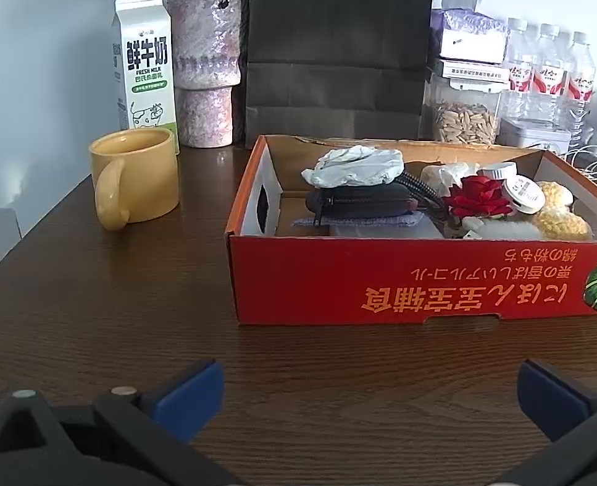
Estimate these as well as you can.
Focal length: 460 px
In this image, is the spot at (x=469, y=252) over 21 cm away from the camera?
Yes.

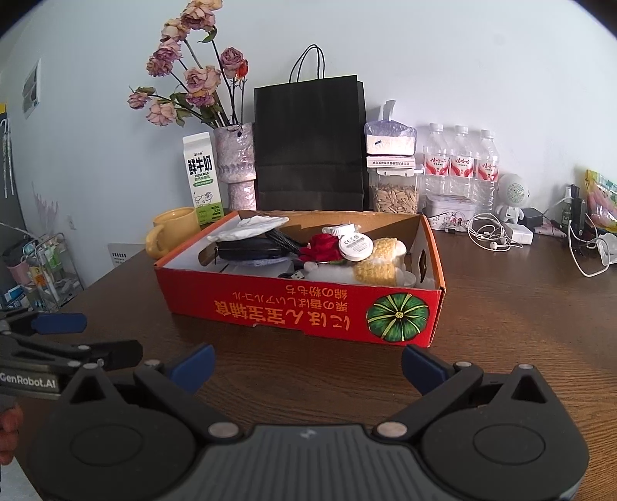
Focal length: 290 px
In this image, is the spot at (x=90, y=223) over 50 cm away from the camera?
Yes.

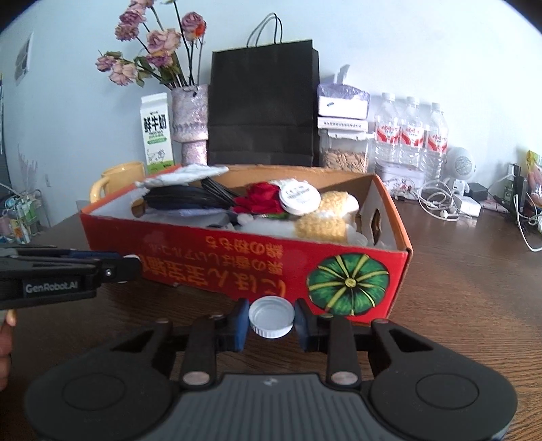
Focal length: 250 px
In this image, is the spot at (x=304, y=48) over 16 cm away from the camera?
Yes.

